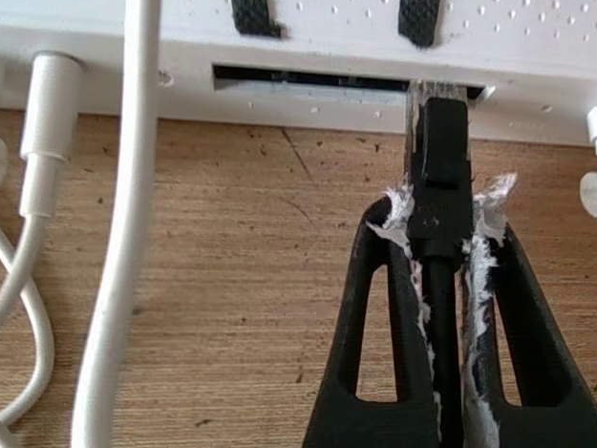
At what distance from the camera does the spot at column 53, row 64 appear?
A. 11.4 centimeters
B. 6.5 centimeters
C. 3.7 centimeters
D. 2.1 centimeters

A.

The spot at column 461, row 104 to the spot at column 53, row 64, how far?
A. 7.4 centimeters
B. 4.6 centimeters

A.

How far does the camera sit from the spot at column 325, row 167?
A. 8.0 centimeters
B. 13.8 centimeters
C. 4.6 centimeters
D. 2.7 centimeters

B.

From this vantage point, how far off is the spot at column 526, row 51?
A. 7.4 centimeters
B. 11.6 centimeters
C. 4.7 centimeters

B.

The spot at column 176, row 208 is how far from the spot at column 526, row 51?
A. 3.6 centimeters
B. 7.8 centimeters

B.

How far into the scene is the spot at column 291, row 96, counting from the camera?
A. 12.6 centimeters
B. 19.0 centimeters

A.

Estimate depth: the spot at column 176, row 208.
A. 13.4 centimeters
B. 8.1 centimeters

A.

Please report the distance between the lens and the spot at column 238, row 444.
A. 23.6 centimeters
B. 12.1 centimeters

B.

